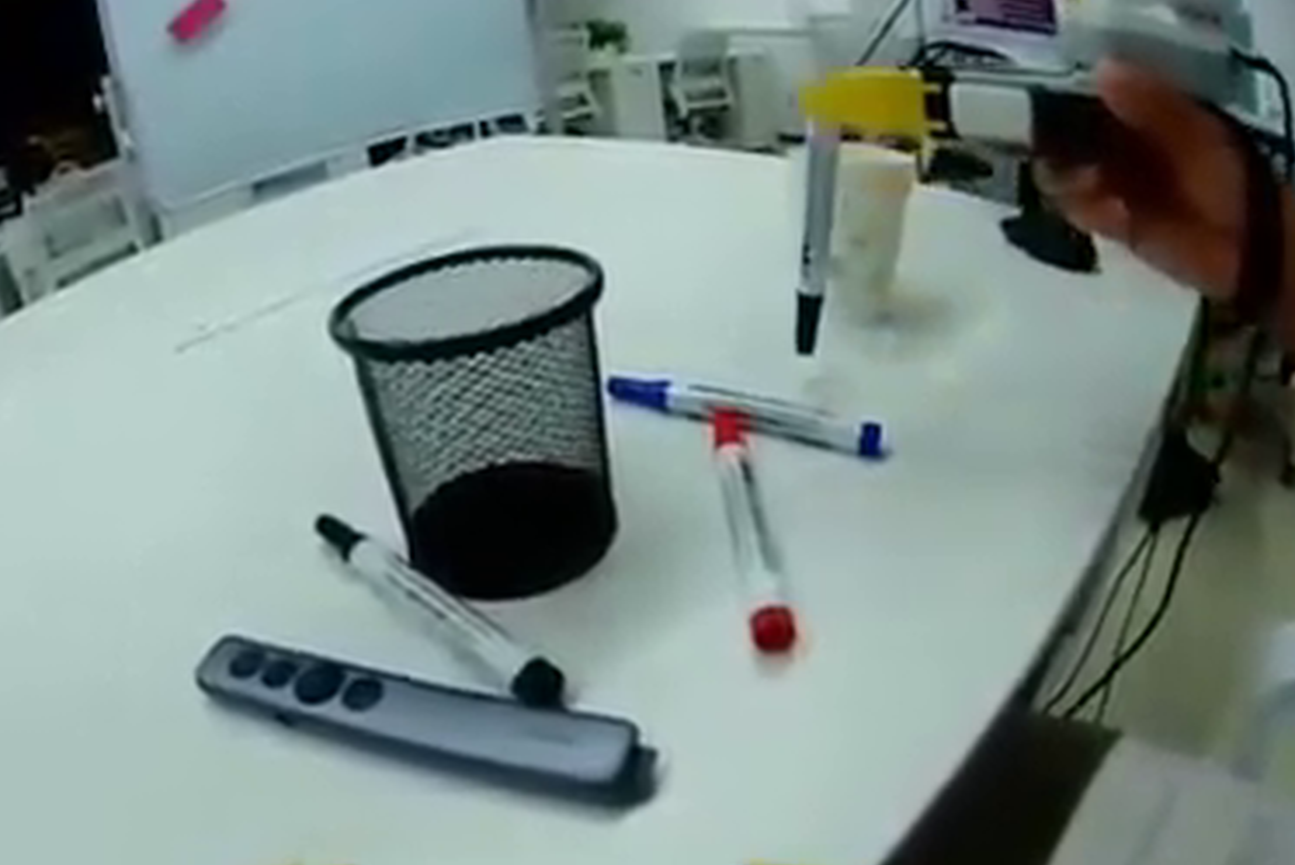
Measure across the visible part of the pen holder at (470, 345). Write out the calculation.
Real size ≈ 7.4 cm
Edge pixels: (371, 429), (604, 416)
Size in pixels = √((604 - 371)² + (429 - 416)²) = 233 px
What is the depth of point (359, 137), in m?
1.27
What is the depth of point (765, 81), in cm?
396.8
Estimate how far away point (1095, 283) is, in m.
0.43
